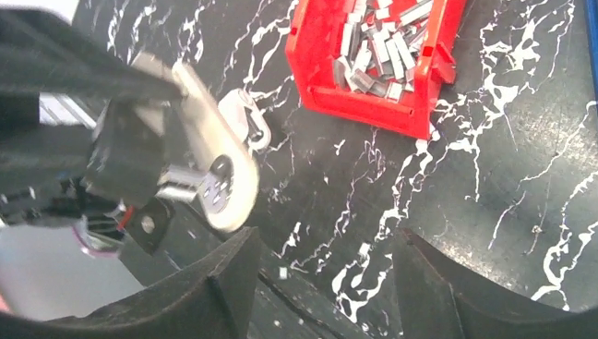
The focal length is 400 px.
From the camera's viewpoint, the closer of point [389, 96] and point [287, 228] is point [389, 96].
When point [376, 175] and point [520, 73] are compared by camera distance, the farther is point [376, 175].
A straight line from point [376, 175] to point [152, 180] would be 9.5 inches long.
